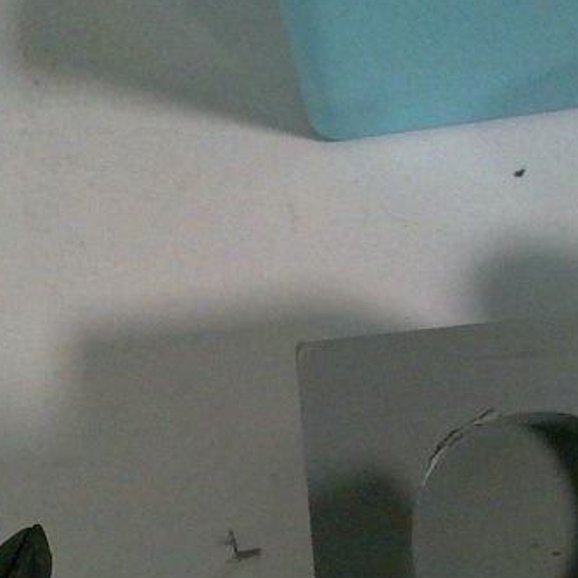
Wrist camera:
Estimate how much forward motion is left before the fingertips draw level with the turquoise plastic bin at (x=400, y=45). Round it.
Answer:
14 cm
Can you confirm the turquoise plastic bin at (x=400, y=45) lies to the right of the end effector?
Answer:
Yes
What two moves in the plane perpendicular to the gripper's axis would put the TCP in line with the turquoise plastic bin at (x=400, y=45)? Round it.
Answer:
Right: 3 cm, then up: 6 cm
